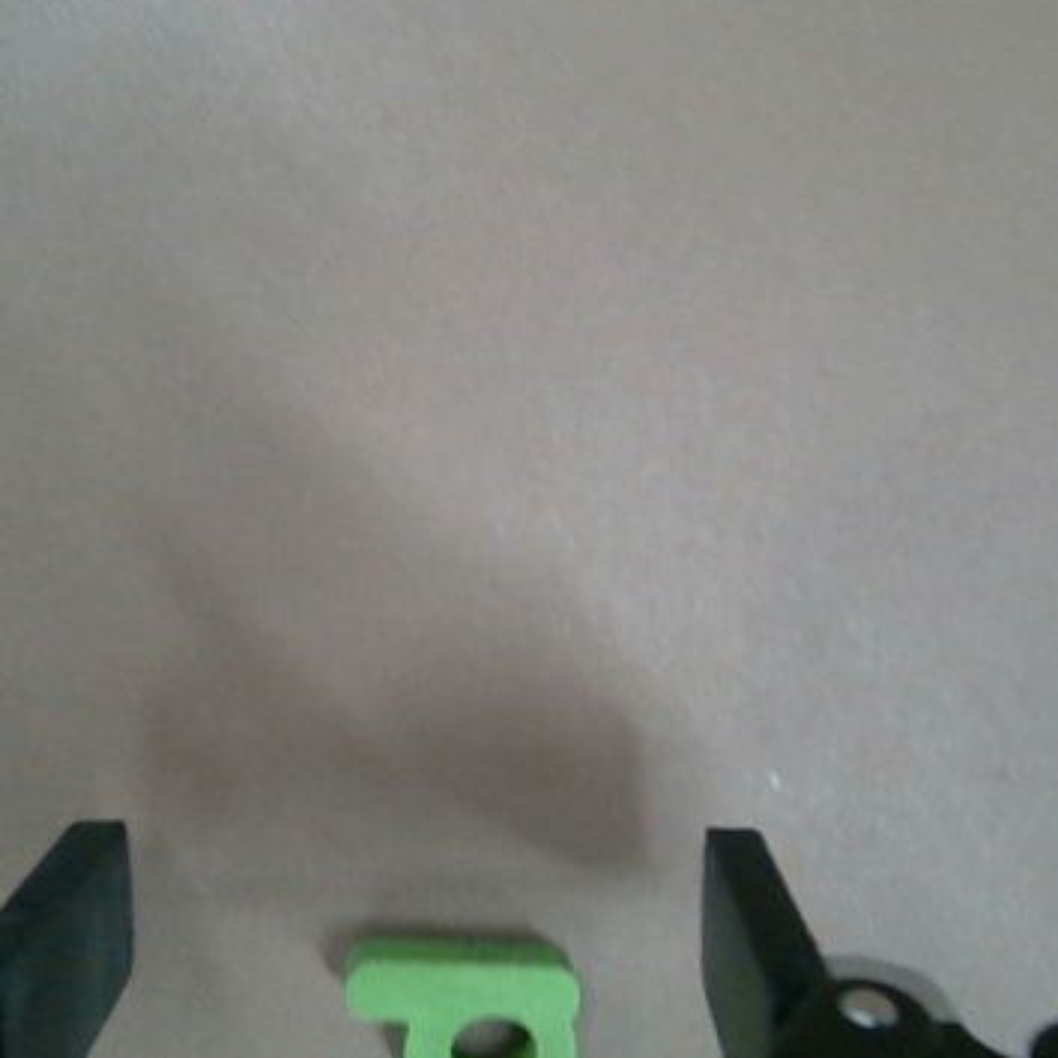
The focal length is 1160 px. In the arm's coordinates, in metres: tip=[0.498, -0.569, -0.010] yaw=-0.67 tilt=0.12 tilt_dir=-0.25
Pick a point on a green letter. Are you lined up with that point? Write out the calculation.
Green letter: pixel (470, 1032)
Spot straight below the gripper: (415, 908)
Error right in the image ≈ 0.007 m
Error up in the image ≈ -0.016 m
Image right, in the arm's axes = (cos(yaw), sin(yaw)) = (cos(-0.67), sin(-0.67)) = (0.784, -0.621)
Image up, in the arm's axes = (-sin(yaw), cos(yaw)) = (0.621, 0.784)
Move = error right × image right + error up × image up = 0.007 × (0.784, -0.621) + (-0.016) × (0.621, 0.784) = (-0.004, -0.017) m
Target = tip + move = (0.498, -0.569) + (-0.004, -0.017) = (0.494, -0.586) m
Length of the move = √((-0.004)² + (-0.017)²) = 0.017 m
Lined up (within 0.02 m)? 0.017 < 0.02, so yes
